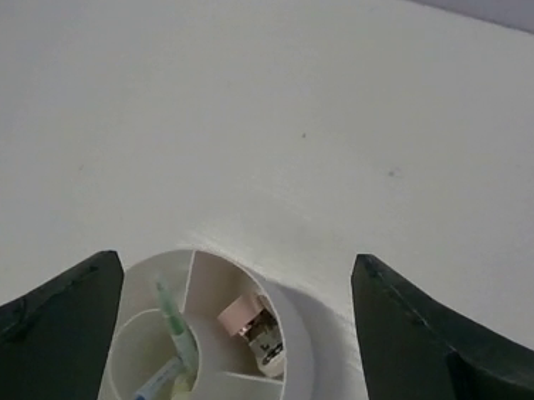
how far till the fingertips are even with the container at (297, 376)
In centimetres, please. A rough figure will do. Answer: 5 cm
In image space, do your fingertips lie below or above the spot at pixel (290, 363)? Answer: above
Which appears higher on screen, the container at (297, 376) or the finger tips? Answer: the finger tips
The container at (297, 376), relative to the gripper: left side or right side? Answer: right
